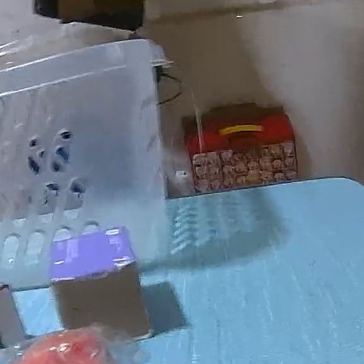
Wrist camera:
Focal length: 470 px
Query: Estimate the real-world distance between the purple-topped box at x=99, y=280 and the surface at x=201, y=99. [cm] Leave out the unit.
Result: 99.5
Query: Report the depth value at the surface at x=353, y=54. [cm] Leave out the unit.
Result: 115.6
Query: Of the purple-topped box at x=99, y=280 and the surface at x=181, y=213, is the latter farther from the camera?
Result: Yes
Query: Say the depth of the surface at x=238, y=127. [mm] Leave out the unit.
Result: 1137
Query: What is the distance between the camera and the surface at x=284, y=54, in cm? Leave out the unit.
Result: 114.4
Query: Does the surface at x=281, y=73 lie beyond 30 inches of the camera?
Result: Yes
